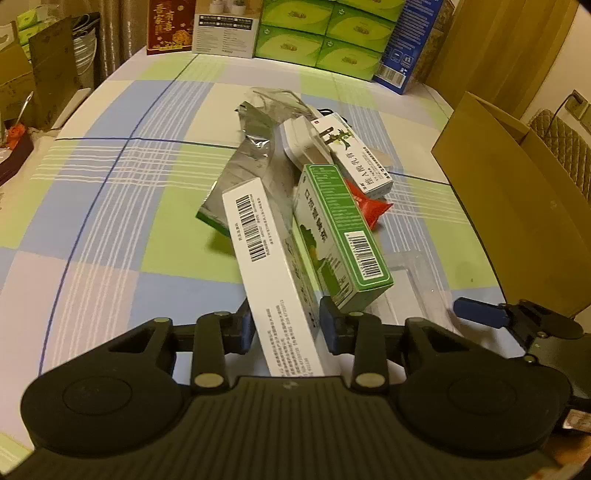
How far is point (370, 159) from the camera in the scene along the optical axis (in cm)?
29.3

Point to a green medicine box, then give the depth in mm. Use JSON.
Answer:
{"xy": [344, 236], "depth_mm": 187}

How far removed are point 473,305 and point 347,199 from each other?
14.7cm

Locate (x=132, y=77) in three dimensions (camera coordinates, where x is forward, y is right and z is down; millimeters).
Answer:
(371, -278, -277)

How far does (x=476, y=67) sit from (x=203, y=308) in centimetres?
94.2

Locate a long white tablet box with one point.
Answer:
(266, 259)

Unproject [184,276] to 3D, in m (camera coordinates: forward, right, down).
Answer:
(0.204, -0.083, 0.033)

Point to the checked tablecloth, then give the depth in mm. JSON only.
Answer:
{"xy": [111, 222], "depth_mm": 216}

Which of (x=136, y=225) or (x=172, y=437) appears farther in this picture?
(x=136, y=225)

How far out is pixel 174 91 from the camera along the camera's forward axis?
1.184 feet

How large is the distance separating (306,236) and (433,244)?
0.162m

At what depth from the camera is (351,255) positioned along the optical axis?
0.179 metres

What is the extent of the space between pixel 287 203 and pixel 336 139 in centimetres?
13.1

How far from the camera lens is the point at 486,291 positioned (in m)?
0.261

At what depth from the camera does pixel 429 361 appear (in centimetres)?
6.3

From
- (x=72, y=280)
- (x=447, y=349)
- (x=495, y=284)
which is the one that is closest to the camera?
(x=447, y=349)

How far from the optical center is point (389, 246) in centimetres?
26.8

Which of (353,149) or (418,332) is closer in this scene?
(418,332)

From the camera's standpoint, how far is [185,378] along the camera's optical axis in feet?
0.506

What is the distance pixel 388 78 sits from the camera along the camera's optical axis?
532mm
